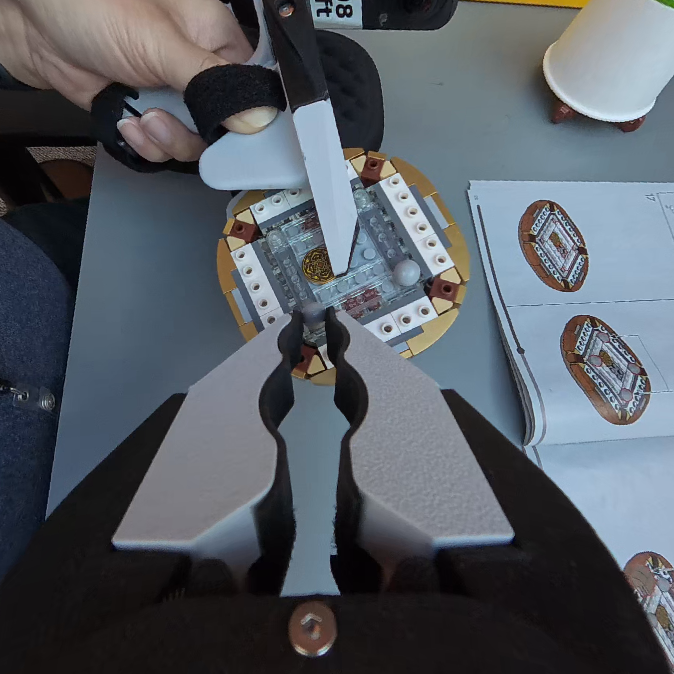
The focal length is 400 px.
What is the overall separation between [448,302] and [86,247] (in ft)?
0.741

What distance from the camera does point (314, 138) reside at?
15.5 cm

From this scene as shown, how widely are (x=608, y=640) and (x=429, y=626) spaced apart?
0.080ft

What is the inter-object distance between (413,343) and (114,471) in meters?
0.113

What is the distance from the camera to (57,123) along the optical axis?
1.054ft

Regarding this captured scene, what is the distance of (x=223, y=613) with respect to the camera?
0.050 metres

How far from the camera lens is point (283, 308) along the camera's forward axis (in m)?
0.163

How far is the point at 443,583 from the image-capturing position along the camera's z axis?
6.1cm

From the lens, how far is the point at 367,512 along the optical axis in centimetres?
6.9

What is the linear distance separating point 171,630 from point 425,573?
3.5cm

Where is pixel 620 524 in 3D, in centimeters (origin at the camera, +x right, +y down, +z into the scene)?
(16.4, 11.0, 23.9)

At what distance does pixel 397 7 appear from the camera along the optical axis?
0.707 ft

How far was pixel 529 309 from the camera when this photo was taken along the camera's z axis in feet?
0.904

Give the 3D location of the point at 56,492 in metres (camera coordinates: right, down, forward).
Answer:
(-0.150, 0.083, 0.204)

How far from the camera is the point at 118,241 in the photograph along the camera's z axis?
0.254 meters

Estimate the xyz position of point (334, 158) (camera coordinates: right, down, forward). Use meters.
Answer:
(-0.002, -0.068, 0.157)

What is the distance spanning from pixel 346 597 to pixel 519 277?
0.274m
